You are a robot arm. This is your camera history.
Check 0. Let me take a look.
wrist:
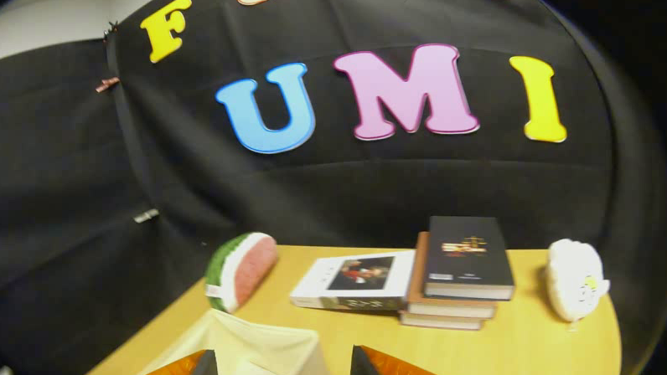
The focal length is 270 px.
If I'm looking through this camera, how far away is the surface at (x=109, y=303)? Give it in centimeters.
74.6cm

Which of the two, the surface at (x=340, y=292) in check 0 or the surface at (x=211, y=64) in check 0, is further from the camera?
the surface at (x=211, y=64) in check 0

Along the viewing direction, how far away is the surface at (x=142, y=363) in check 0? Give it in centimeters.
38.8cm

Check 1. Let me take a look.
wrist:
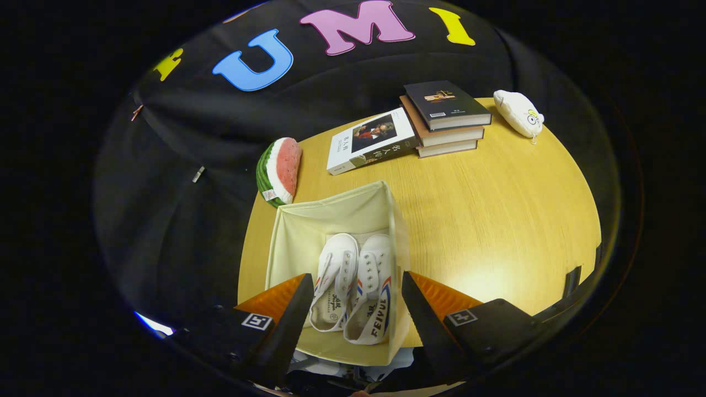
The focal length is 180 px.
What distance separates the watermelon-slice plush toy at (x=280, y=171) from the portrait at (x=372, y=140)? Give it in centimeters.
29.8cm

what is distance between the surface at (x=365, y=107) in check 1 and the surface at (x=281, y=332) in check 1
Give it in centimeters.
83.4cm

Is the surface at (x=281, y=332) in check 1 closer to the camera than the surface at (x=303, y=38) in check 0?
yes

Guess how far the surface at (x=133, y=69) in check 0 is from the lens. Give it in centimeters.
94.2cm

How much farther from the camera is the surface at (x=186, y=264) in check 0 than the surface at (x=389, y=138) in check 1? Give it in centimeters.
68.4cm

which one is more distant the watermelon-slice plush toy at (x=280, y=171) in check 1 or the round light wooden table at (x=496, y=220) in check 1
the watermelon-slice plush toy

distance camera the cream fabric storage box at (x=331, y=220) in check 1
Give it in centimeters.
34.2cm

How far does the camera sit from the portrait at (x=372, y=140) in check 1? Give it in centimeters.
44.9cm

